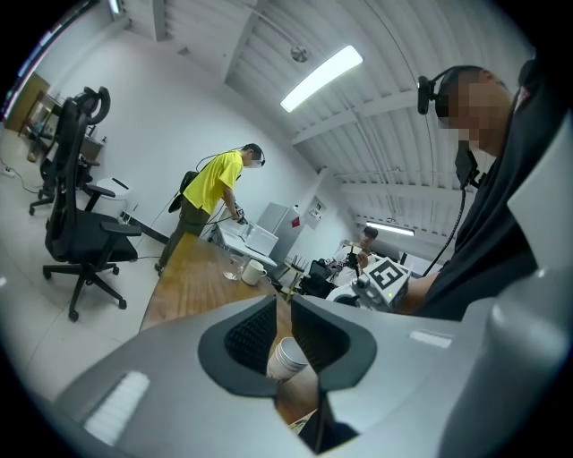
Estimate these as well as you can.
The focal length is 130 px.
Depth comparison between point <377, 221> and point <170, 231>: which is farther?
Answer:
Point <377, 221> is farther.
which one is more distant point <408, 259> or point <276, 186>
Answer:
Point <408, 259>, by depth.
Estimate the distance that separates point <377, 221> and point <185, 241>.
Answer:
It comes to 14.1ft.
